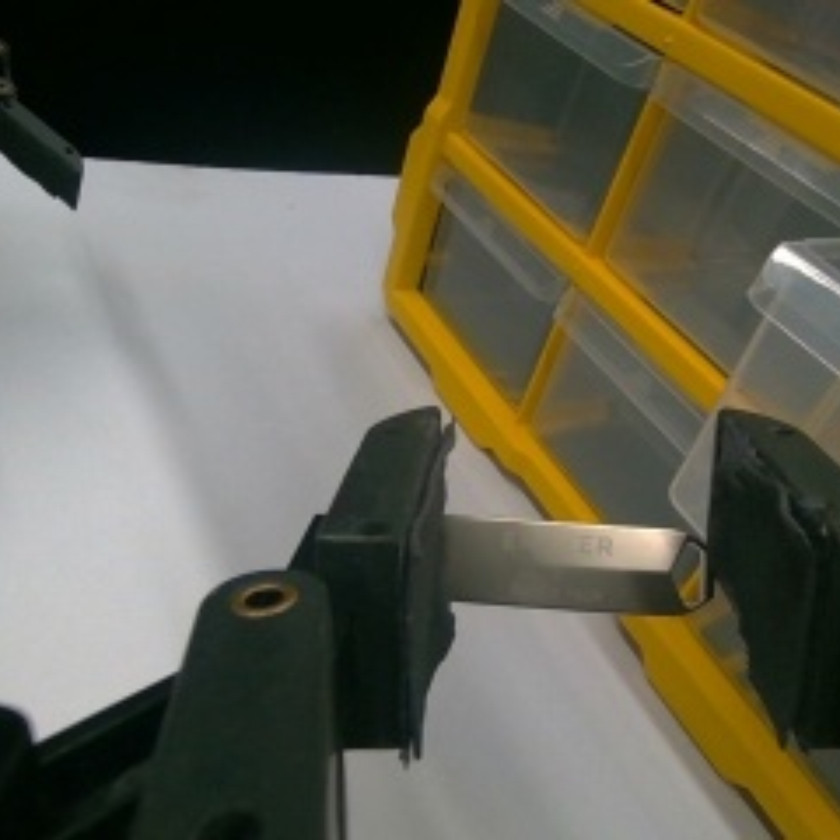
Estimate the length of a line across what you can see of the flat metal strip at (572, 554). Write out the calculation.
Physical span ≈ 1.1 cm
Endpoints: (569, 611), (574, 523)
Span in pixels = sqrt((574 - 569)^2 + (611 - 523)^2) = 88 px
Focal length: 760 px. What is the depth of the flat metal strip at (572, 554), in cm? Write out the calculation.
Depth = focal length * physical span / span in pixels = 760 * 1.1 / 88 = 9.5 cm
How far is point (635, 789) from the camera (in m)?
0.275
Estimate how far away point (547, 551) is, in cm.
9.9
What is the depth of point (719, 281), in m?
0.275
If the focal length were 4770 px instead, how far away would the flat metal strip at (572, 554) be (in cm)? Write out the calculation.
Depth = focal length * physical span / span in pixels = 4770 * 1.1 / 88 = 59.6 cm
